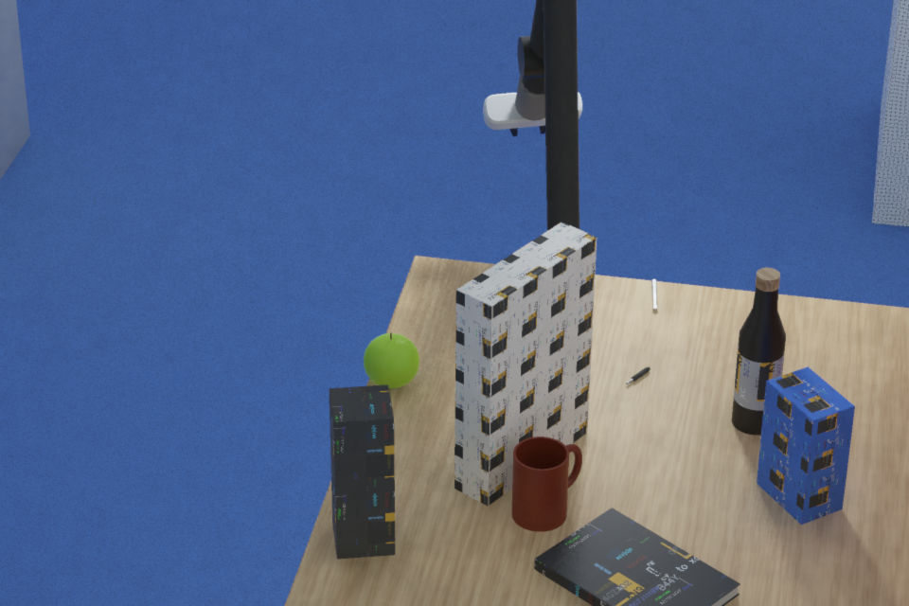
How far is the bottle seen at x=758, y=353 from where the picture was taken, in centimeters? Round it. Say it as you would aloud.
Answer: three hundred five centimetres
how far is the bottle seen at x=758, y=353 from the box seen at x=363, y=471 in real life
I need it in centimeters. Round it. Say it as you would aloud.
Answer: fifty-six centimetres
What is the depth value of point x=282, y=380, in centimeters? Round it. Say it as you would aloud.
Answer: four hundred seventy-nine centimetres
Point x=183, y=215: how much farther than the box seen at x=363, y=471, in centimeters? Round it. Say it as you would aloud.
Answer: two hundred forty-eight centimetres
Tell me which of the mug seen at x=543, y=482 and point x=118, y=73 is more distant from the lens.
Answer: point x=118, y=73
So which is further, point x=447, y=330 or point x=829, y=585?
Answer: point x=447, y=330
Point x=561, y=481 from the mug seen at x=543, y=482, distance, in centimeters? Round it. Say it as you would aloud.
Answer: three centimetres
For this image, determine the depth of point x=638, y=205. I need it in centimeters. Round it. Say it as you would aloud.
Answer: five hundred thirty-six centimetres
